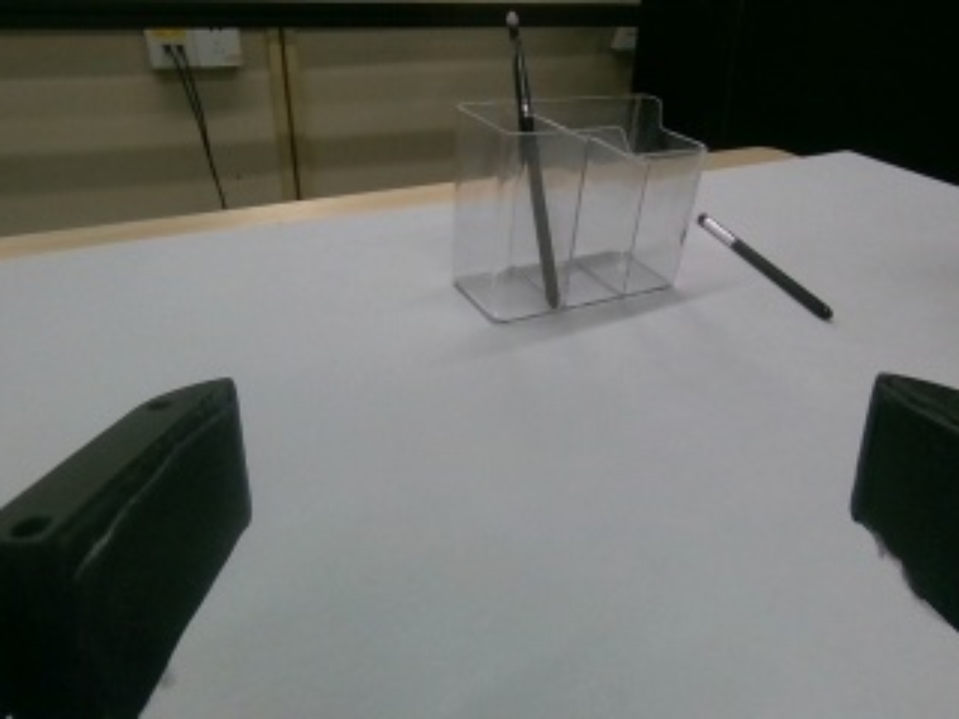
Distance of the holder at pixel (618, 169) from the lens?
About 12.9 inches.

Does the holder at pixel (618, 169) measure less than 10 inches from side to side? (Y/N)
Y.

